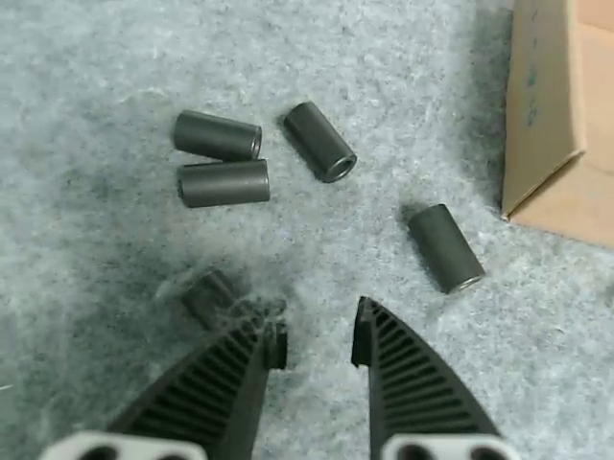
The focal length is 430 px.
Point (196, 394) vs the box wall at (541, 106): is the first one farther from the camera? No.
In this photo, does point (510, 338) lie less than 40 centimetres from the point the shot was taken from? Yes.
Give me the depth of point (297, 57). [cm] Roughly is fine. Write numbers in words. Twenty-two centimetres.
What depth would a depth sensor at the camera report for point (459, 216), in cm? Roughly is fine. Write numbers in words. Nineteen centimetres.
